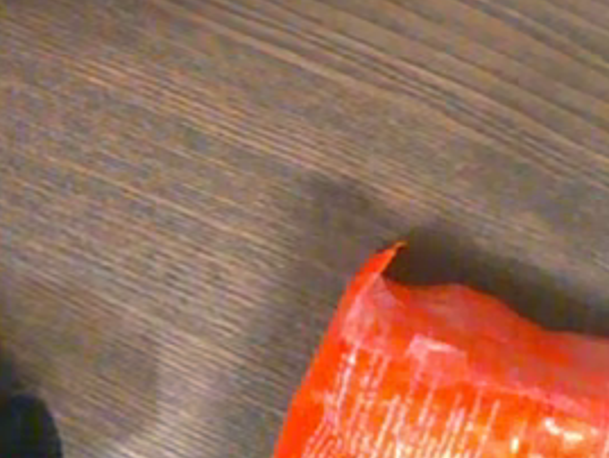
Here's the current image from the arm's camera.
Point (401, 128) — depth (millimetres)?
186 millimetres
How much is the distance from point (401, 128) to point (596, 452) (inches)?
3.5 inches
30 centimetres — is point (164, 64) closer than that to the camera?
yes
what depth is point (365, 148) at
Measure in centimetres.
18.7 centimetres
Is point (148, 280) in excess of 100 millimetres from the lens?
yes
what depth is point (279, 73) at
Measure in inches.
7.5 inches
